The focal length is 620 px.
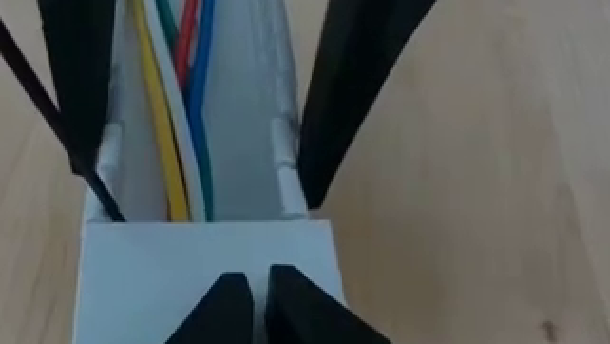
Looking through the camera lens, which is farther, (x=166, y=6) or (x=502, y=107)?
(x=502, y=107)

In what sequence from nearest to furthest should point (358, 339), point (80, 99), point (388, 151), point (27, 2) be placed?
point (358, 339) → point (80, 99) → point (388, 151) → point (27, 2)

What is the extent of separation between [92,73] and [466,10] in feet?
0.569

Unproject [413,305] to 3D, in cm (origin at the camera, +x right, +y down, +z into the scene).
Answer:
(2.8, 3.6, 17.1)

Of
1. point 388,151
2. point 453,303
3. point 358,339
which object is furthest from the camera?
point 388,151

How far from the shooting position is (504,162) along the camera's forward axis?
8.18 inches

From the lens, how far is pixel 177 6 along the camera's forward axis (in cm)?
15.8

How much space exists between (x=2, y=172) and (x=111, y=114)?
0.067 m

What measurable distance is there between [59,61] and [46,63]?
0.328 feet

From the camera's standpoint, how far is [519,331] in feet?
0.561

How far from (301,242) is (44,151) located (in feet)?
0.353

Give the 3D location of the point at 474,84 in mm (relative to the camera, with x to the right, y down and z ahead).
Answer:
(57, -30, 229)

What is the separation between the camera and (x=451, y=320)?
6.70 inches

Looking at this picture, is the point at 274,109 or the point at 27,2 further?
the point at 27,2

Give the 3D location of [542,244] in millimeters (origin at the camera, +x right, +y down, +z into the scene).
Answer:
(67, 21, 190)

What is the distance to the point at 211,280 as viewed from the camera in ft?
0.363

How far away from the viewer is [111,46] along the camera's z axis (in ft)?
0.431

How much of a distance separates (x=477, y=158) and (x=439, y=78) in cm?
3.6

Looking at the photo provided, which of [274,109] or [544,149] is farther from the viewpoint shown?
[544,149]

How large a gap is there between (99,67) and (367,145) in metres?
0.101

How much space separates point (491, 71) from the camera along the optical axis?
23.5 cm

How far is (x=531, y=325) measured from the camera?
17.3cm

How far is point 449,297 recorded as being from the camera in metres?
0.174
